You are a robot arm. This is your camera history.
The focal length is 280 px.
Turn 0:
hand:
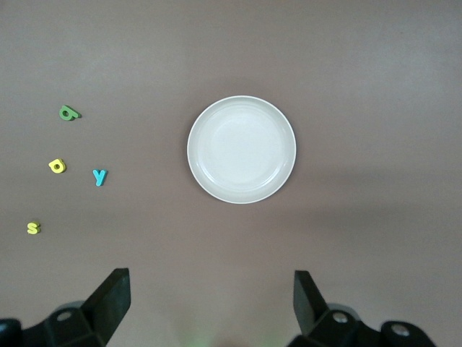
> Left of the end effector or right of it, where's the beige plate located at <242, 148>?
Right
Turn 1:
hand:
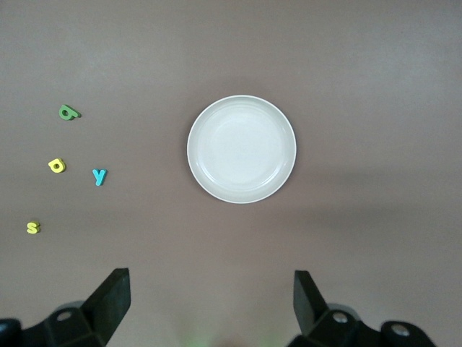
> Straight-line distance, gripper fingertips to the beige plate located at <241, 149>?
~38.0 cm
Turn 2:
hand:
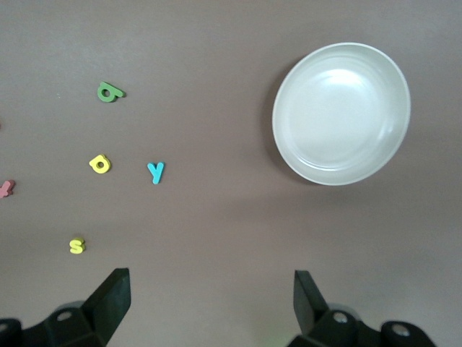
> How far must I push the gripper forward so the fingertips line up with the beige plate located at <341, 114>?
~26.3 cm
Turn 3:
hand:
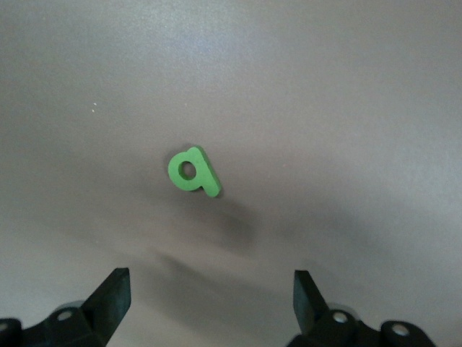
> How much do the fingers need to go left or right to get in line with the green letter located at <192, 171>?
1.4 cm to the left
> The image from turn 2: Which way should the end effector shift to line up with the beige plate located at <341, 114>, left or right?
Right
